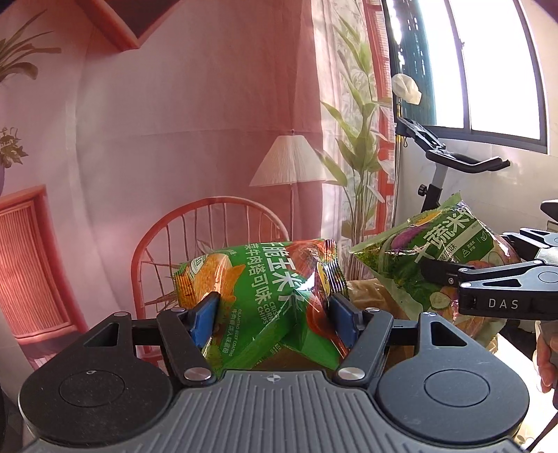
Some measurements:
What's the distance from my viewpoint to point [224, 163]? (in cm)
52.6 centimeters
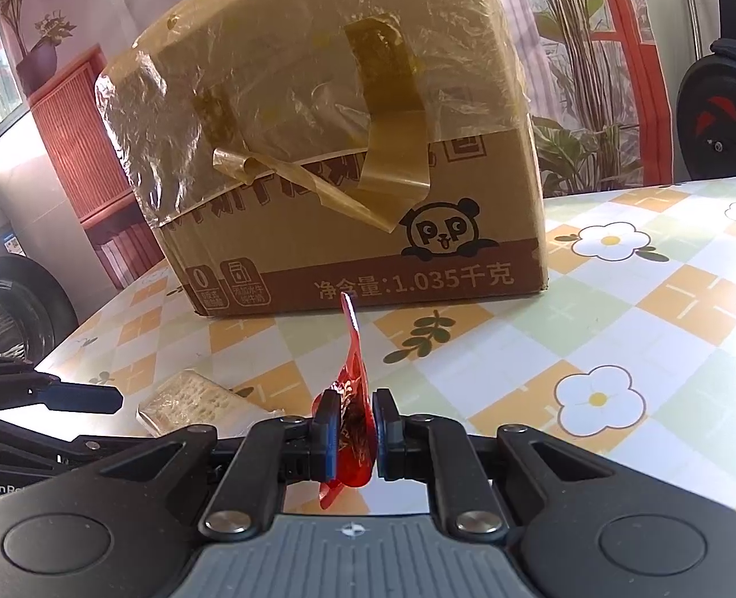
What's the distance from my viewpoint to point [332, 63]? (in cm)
19.3 centimeters
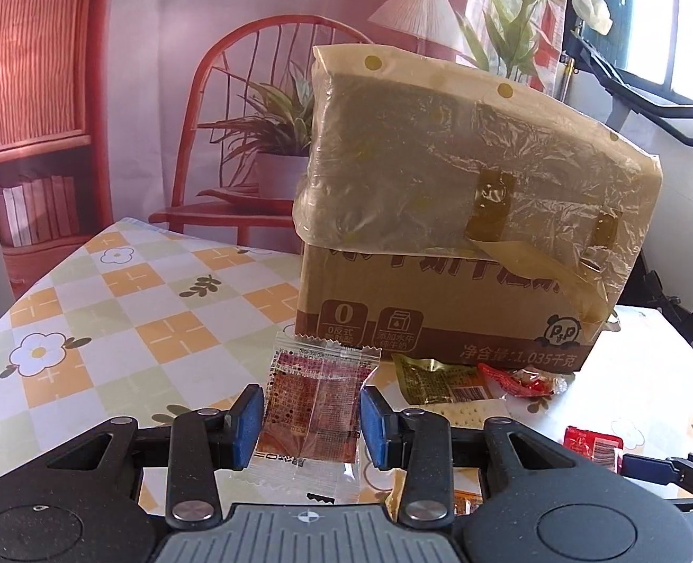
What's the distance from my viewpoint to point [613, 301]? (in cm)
30.6 centimeters
